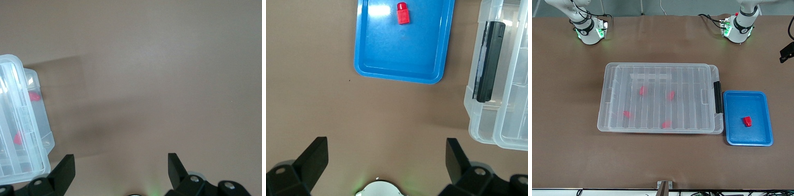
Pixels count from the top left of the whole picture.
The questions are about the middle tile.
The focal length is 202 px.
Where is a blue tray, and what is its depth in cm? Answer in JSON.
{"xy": [368, 25], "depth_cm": 59.5}
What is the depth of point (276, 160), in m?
0.711
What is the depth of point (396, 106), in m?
0.648
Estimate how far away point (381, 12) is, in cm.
58.6
